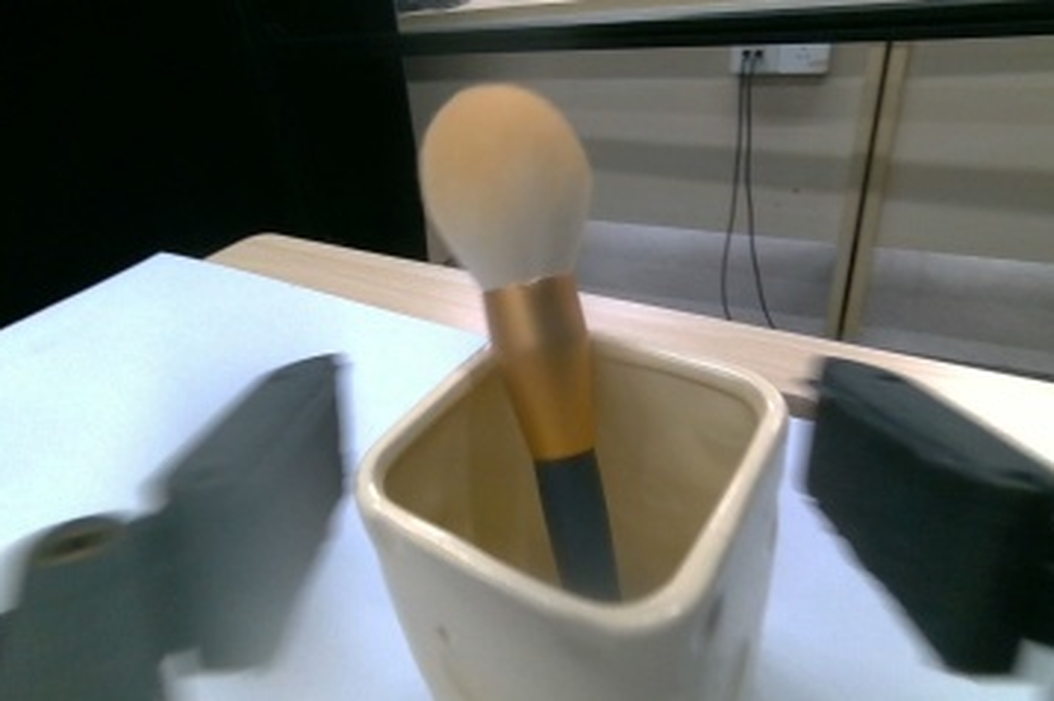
Find the true width of the gold ferrule seen at (537, 328). Roughly is fine. Answer in a sentence.
Answer:
A gripper closing on the gold ferrule seen at (537, 328) needs an opening of about 2 cm.
Camera-to-gold ferrule seen at (537, 328) range? Roughly is fine. Answer in a sentence.
Answer:
Along the camera's viewing axis, the gold ferrule seen at (537, 328) is 16 cm out.
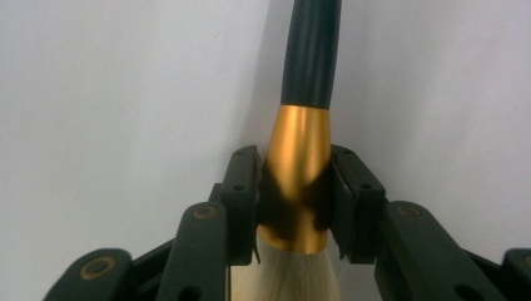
Camera-to-gold ferrule seen at (296, 191) range? Roughly is fine. Answer in a sentence.
Answer:
Along the camera's viewing axis, the gold ferrule seen at (296, 191) is 8 cm out.
